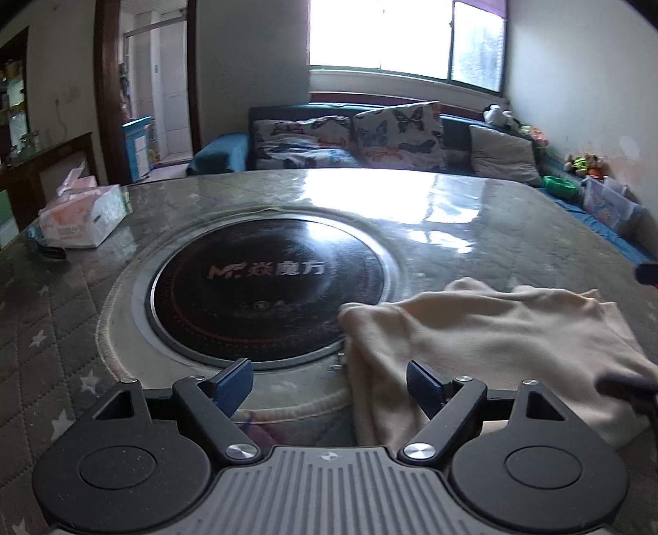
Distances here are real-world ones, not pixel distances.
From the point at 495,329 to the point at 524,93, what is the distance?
3.22 metres

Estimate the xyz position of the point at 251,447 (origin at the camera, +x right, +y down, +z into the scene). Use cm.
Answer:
(-1.9, 3.7, 6.4)

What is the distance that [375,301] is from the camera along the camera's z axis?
257 mm

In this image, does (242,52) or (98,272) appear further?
(242,52)

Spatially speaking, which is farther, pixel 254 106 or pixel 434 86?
pixel 434 86

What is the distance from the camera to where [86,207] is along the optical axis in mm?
296

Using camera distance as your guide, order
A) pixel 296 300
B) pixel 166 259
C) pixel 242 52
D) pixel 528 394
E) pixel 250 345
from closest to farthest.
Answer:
pixel 528 394 → pixel 250 345 → pixel 296 300 → pixel 166 259 → pixel 242 52

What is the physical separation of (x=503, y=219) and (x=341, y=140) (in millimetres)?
1590

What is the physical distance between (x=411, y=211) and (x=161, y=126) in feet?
14.33

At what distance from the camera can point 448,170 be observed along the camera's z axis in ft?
6.17

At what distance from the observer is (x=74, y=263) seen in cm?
28.7

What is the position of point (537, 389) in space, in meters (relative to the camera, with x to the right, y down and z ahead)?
(0.069, 0.034, 0.082)

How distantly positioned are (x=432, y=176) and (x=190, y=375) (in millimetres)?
562

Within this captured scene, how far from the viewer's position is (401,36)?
6.694 ft

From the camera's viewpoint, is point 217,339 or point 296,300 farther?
point 296,300

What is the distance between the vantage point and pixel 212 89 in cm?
162.4

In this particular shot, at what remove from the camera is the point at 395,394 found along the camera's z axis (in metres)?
0.16

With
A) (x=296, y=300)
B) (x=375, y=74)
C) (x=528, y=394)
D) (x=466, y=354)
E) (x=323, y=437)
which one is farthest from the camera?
(x=375, y=74)

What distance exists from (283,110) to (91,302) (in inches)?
74.05

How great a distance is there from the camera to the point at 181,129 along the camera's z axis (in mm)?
3422

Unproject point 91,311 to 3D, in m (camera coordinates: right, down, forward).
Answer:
(-0.229, 0.021, 0.224)

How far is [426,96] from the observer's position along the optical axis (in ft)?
7.59

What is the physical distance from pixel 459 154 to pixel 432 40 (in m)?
1.40
